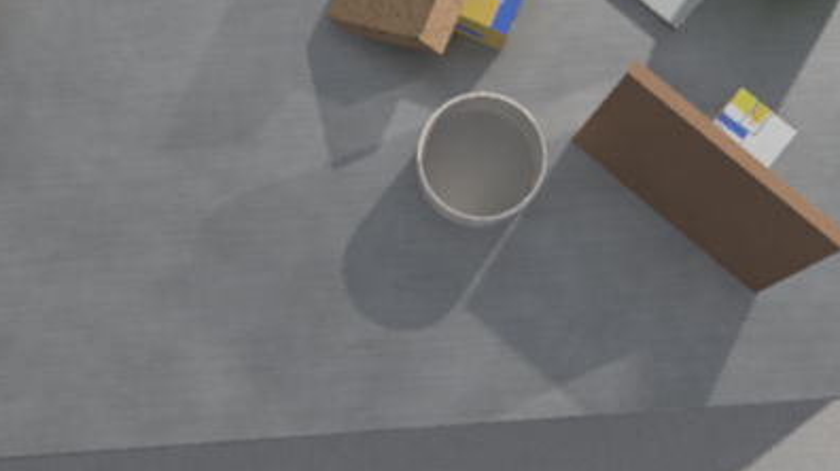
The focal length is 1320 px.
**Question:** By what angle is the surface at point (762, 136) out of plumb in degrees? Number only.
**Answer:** 90

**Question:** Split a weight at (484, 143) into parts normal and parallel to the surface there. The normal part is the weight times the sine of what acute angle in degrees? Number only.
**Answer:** 90

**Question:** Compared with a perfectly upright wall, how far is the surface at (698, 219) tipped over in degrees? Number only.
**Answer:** 13

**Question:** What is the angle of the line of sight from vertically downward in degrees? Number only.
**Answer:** 4

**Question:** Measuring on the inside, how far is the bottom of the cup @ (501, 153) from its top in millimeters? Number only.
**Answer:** 60

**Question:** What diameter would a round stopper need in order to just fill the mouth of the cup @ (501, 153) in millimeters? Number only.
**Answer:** 75

